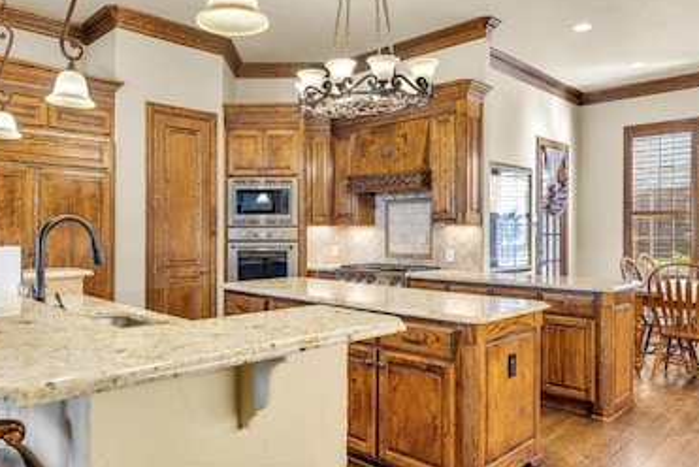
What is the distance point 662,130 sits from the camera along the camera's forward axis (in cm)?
712

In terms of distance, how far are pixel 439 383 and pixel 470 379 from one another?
0.14 meters

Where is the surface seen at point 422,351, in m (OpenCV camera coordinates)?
(0.34, 0.55, 2.64)

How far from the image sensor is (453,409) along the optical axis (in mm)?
2547

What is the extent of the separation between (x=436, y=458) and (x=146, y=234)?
327 centimetres

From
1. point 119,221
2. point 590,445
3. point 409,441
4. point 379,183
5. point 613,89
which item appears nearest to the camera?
point 409,441

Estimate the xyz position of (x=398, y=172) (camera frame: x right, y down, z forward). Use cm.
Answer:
(47, -61, 561)

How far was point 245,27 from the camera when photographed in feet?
6.73

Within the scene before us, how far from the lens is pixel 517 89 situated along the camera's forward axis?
6.16m

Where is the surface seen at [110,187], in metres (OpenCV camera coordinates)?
(-2.03, -0.39, 4.57)

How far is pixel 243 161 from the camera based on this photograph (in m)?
5.57

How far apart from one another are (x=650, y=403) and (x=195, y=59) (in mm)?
4777

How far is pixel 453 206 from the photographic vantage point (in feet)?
17.1

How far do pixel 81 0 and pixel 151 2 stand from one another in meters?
0.57

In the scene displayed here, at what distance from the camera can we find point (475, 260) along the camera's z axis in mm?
5386

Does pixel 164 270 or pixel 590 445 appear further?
pixel 164 270

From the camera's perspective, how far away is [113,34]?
469 centimetres

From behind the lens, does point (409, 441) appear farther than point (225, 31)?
Yes

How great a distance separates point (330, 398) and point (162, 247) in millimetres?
3641

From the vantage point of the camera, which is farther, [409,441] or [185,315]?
[185,315]

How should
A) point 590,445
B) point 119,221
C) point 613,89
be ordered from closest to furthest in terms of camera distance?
point 590,445, point 119,221, point 613,89

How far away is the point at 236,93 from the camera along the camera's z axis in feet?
20.1

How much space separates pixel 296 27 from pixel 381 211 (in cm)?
215
